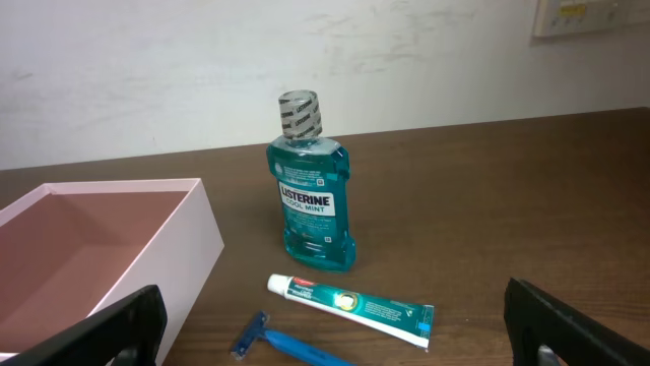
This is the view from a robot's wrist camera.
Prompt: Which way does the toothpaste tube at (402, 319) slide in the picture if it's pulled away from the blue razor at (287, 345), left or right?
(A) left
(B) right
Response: B

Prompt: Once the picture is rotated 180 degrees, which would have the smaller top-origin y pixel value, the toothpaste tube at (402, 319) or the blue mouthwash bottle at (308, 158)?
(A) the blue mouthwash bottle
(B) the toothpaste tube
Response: B

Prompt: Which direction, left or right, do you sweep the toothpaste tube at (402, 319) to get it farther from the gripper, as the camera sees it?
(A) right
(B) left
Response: A

